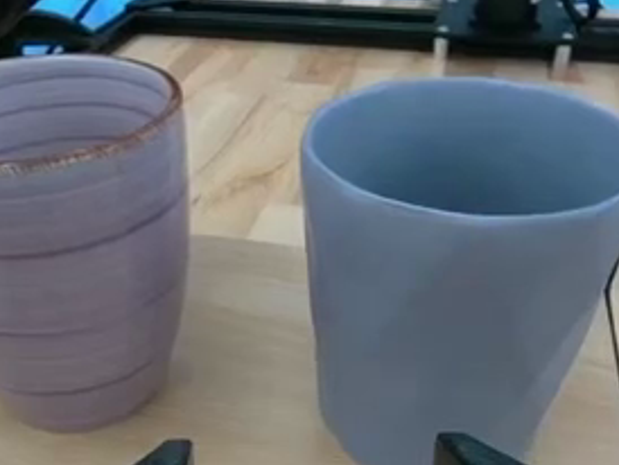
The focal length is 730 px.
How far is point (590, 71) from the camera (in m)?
0.656
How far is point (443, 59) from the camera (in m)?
0.684
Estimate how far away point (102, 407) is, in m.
0.243
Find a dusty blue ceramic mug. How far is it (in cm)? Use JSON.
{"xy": [473, 174], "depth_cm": 23.2}
